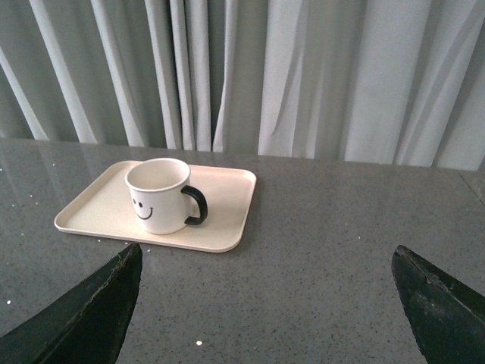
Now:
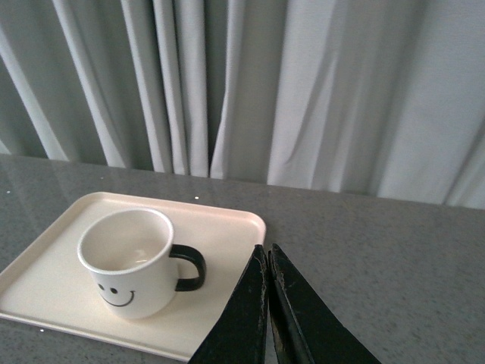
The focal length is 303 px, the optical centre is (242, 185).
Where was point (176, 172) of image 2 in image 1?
[186, 148]
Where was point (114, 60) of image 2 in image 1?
[138, 60]
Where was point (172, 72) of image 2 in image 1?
[184, 66]
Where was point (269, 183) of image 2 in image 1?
[259, 153]
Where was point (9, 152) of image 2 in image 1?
[47, 139]
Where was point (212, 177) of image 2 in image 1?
[214, 150]
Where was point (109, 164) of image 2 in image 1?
[131, 145]
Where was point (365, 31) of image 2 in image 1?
[322, 32]
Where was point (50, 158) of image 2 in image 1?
[81, 142]
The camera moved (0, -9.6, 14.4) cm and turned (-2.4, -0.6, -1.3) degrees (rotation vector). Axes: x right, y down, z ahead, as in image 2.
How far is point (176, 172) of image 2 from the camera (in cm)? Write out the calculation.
Match in image 1: (186, 148)
Lens distortion: small
Without the rotation = (186, 148) rotated by (2.4, 0.6, 1.3) degrees = (190, 134)
Shift in y = 134 − 172 = -38 px
Pixels from centre = 134 − 185 = -51 px
Depth = (focal length × move down − pixels from centre × move ahead) ÷ shift = (303 × (-9.6) − (-51) × 14.4) ÷ (-38) = (-2908.8 − (-734.4)) ÷ (-38) = -2174.4 ÷ (-38) = 57.2 cm
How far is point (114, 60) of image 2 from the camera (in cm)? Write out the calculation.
Match in image 1: (138, 60)
Lens distortion: small
Without the rotation = (138, 60) rotated by (2.4, 0.6, 1.3) degrees = (143, 43)
Shift in x = 143 − 114 = 29 px
Pixels from centre = 143 − 242 = -99 px
Depth = (focal length × move right − pixels from centre × move ahead) ÷ shift = (303 × 0 − (-99) × 14.4) ÷ 29 = (0 − (-1425.6)) ÷ 29 = 1425.6 ÷ 29 = 49.2 cm
